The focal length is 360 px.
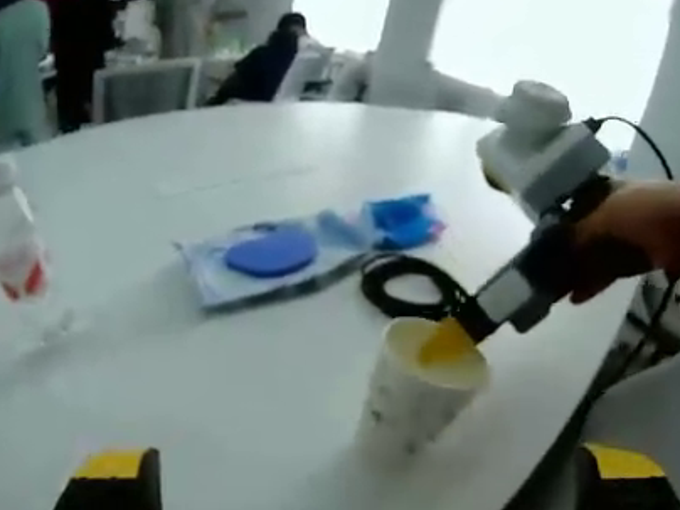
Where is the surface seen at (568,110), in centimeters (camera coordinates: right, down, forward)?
(12.9, -9.0, 16.6)

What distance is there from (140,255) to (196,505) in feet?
0.960

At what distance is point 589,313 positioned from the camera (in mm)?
416

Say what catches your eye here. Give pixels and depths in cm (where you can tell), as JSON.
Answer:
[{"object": "clear plastic bottle", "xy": [17, 251]}, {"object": "white paper cup", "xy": [416, 393], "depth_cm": 18.4}, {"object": "round white table", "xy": [199, 398], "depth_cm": 24.1}]

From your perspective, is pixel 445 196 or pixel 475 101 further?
pixel 475 101

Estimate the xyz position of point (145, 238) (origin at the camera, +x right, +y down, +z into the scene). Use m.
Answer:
(-0.244, -0.028, 0.402)

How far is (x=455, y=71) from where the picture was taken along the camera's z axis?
2509 millimetres

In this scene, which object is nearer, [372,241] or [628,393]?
[628,393]

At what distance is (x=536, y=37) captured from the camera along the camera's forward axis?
6.214 ft

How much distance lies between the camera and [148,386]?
0.785 ft

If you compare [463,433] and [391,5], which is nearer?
[463,433]

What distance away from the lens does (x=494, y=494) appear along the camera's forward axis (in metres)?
0.200

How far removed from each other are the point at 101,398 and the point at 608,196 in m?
0.374

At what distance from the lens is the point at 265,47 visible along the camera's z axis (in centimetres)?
204.4

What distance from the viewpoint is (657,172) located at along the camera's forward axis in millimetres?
1479

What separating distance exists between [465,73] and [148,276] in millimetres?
2823

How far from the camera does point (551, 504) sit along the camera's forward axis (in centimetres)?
19.0

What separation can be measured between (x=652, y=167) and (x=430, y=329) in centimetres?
230.1
